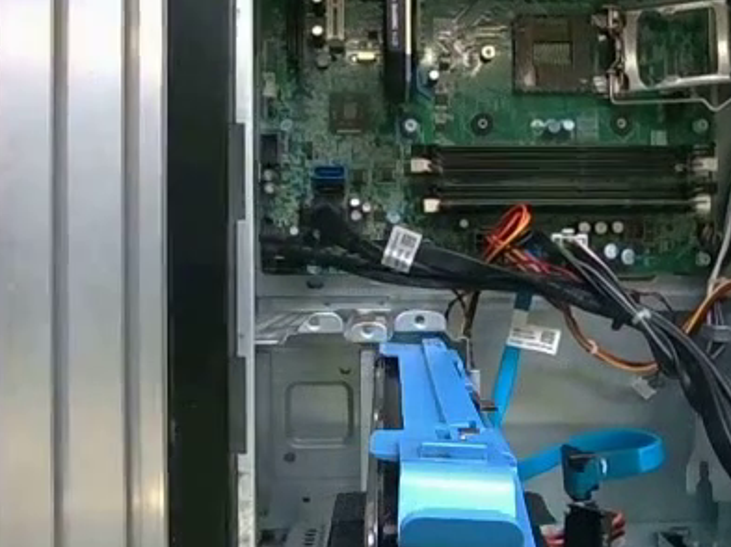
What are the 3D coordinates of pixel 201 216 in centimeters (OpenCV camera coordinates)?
(-5.2, -1.8, 23.7)

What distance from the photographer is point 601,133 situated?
0.392 meters

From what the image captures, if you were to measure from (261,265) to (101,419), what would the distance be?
0.129 m

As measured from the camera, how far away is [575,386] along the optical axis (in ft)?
1.351

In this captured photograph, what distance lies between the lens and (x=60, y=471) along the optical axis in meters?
0.419

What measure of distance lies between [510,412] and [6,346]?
28.3cm

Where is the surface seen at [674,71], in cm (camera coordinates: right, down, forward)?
(16.6, -10.9, 38.7)

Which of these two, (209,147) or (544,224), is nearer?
(209,147)

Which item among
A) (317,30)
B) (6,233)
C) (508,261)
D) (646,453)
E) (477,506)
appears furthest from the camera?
(6,233)

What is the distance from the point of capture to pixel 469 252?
39.3 cm

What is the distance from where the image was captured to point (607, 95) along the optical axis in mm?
390

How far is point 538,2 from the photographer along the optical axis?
391 mm

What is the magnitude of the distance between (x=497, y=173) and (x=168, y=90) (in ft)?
0.655

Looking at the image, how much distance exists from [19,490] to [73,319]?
0.100 m

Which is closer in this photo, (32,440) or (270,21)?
(270,21)

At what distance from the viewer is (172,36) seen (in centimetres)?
23.5

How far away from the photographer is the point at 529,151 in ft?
1.269

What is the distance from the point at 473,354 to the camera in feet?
1.346

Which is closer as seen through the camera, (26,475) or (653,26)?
(653,26)

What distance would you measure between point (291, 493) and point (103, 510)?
10.6cm

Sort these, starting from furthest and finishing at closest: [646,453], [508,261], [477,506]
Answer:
[508,261] → [646,453] → [477,506]

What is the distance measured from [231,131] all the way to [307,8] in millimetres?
174

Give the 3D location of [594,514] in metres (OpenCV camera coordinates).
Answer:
(0.073, 0.076, 0.235)
